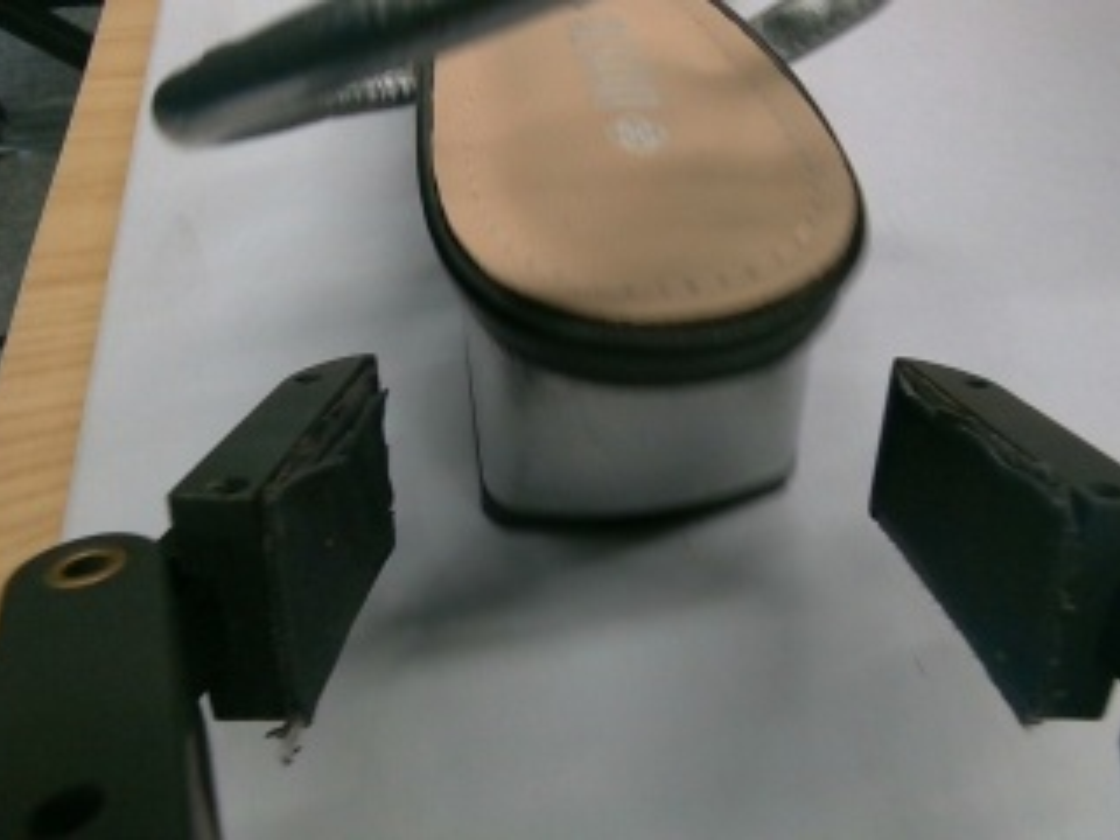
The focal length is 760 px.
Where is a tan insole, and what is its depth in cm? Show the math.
Location: (642, 180)
Edge pixels: (435, 162), (845, 162)
Span in pixels = 845 - 435 = 410 px
True span ≈ 5.4 cm
Depth = focal length × true span / span in pixels = 760 × 5.4 / 410 = 10.0 cm
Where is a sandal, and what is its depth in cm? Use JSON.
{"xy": [649, 253], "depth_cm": 9.0}
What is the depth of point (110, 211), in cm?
17.1
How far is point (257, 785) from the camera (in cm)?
10.3
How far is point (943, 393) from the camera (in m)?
0.089
